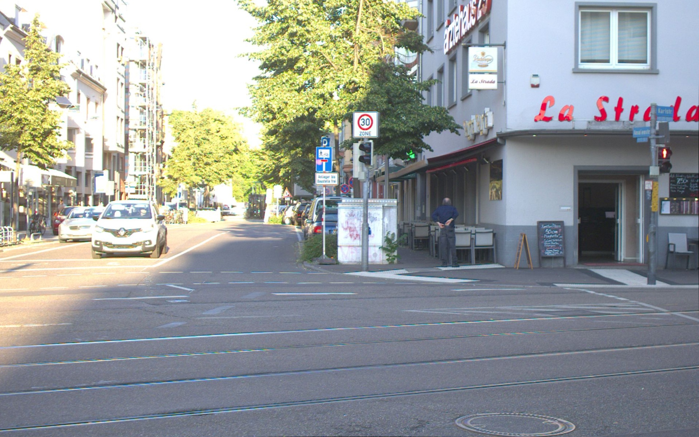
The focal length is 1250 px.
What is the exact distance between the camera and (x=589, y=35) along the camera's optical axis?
30.1 m

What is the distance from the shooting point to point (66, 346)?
1283 cm

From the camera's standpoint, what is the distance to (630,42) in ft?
99.6

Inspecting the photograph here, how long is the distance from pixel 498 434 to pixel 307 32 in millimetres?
25528

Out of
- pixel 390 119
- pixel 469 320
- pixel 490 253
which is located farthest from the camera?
pixel 490 253

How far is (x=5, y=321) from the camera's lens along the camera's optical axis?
15438 millimetres

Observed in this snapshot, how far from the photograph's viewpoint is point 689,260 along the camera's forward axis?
3010cm

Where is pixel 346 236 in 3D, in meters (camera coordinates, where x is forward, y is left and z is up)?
(34.37, 0.02, -0.62)

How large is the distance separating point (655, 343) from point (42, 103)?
38.6 m

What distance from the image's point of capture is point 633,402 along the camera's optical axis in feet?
31.0

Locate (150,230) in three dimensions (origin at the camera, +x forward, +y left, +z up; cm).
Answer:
(3311, 522, -44)

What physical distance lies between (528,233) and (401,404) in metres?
21.2

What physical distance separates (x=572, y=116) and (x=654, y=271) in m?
4.16

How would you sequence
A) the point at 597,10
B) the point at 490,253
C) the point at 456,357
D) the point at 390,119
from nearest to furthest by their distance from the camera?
the point at 456,357 < the point at 390,119 < the point at 597,10 < the point at 490,253

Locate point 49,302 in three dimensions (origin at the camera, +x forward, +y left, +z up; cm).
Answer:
(1919, 459, -134)

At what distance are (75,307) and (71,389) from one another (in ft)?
26.2

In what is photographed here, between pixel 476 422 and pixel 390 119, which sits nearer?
pixel 476 422

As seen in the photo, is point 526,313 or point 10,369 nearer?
point 10,369

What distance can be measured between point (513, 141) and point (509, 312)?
13.4 metres

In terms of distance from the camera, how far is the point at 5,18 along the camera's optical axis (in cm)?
6088

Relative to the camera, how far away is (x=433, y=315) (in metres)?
16.6

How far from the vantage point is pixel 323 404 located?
364 inches

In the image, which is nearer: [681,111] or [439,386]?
[439,386]
